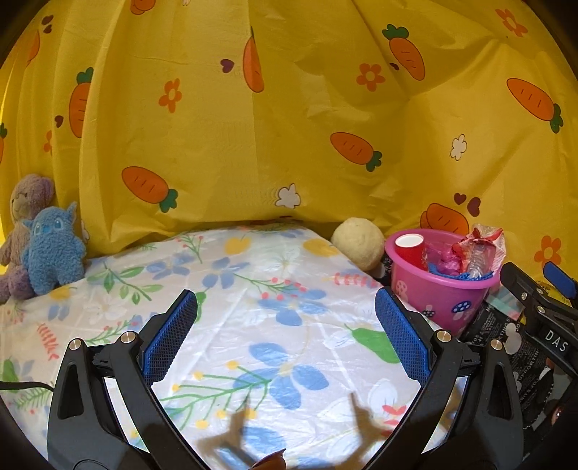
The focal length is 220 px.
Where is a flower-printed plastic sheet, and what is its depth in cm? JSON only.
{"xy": [288, 333], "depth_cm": 27.1}
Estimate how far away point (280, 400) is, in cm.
17.9
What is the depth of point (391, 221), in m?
0.661
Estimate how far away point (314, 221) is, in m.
0.585
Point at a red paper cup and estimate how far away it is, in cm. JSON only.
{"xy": [410, 245], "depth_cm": 30.8}
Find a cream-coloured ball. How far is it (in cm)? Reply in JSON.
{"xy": [358, 239], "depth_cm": 50.7}
